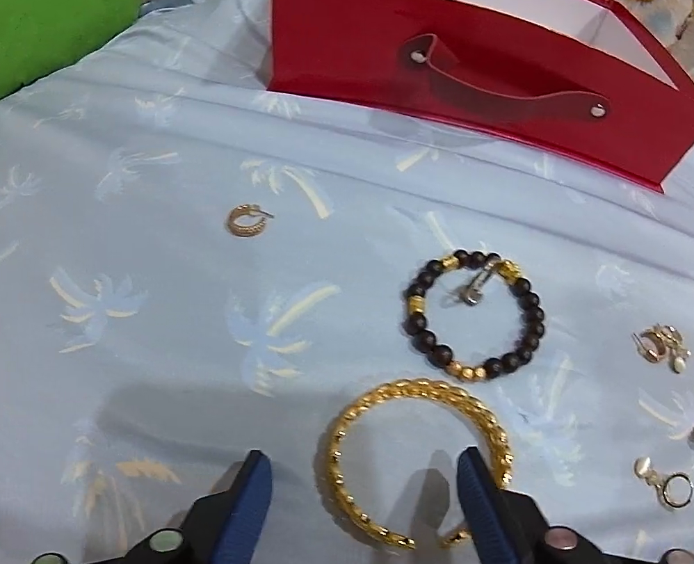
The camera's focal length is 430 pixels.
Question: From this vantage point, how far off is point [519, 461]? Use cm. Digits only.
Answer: 13

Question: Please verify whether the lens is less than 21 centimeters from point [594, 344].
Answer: Yes.

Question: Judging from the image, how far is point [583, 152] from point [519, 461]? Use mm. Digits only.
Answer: 249

